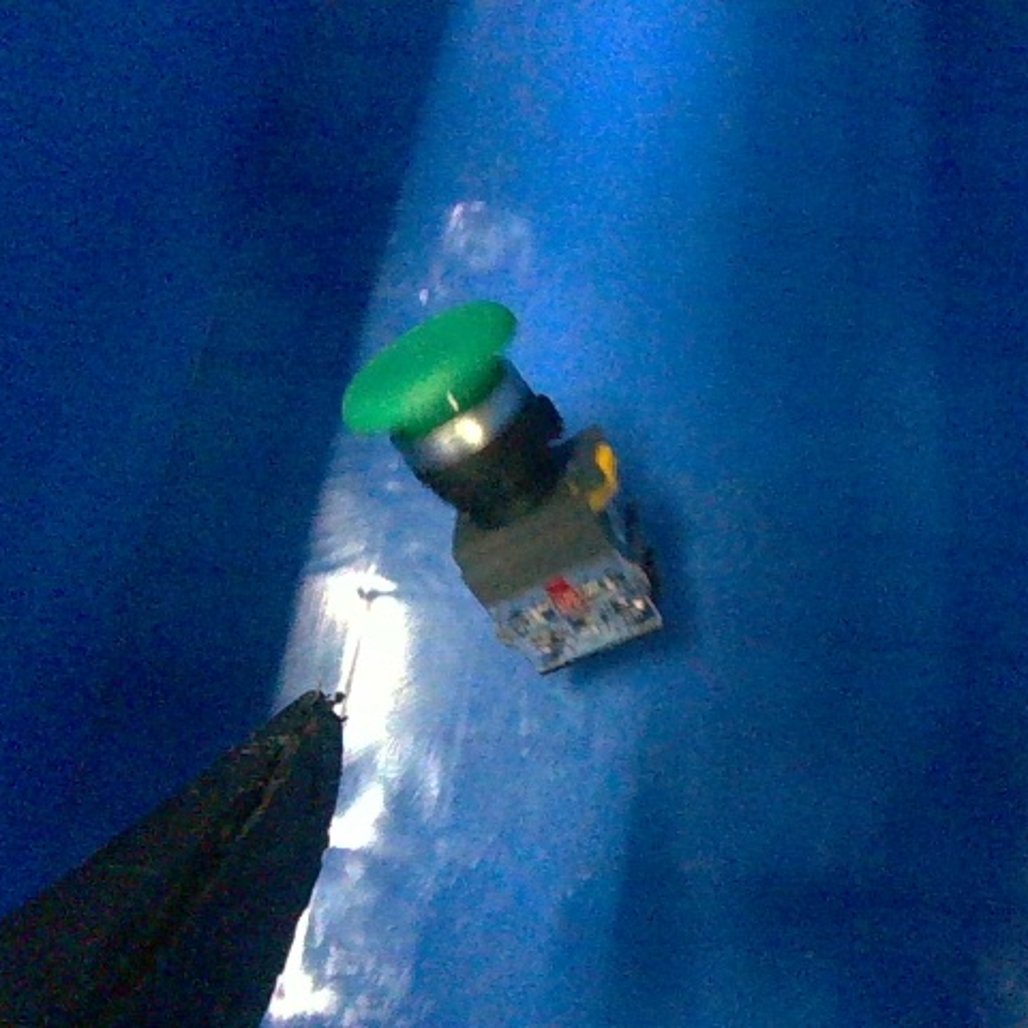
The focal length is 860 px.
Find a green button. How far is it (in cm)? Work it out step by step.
Location: (442, 369)
Opposite edges: (348, 427), (515, 319)
Apparent size = √((515 - 348)² + (427 - 319)²) = 199 px
True size ≈ 3.6 cm
Distance = focal length × true size / apparent size = 860 × 3.6 / 199 = 15.6 cm
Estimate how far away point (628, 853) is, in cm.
20.9
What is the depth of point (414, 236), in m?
0.27
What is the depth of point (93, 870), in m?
0.07
